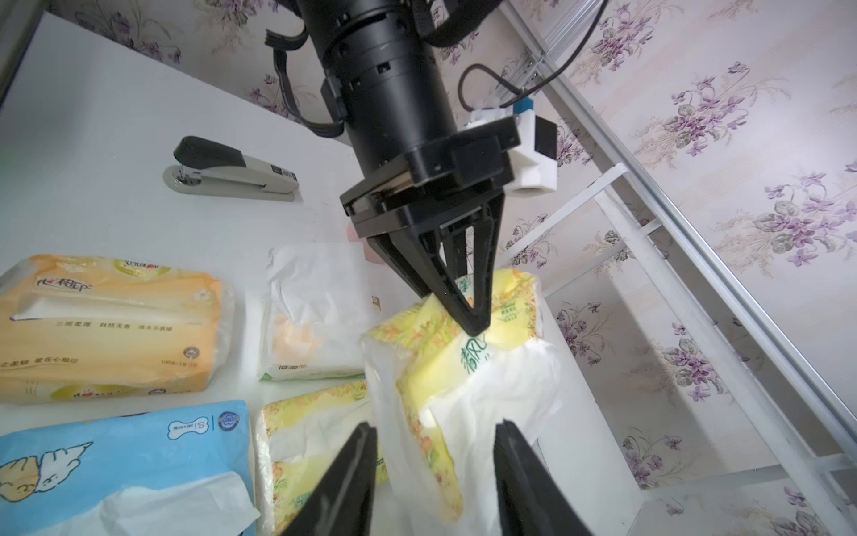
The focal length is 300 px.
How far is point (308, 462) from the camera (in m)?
0.261
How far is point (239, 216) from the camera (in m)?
0.397
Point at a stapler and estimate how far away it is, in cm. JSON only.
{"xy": [232, 171], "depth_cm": 37.9}
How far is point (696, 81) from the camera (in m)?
0.524
